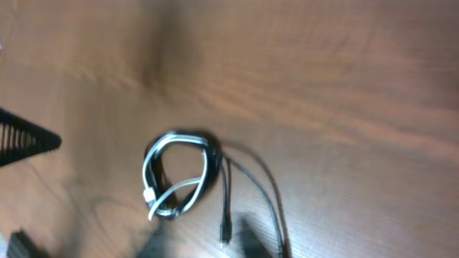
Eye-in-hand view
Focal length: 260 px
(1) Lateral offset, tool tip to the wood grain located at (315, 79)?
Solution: right: 4.9 in
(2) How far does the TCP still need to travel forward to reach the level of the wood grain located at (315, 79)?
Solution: 8.3 in
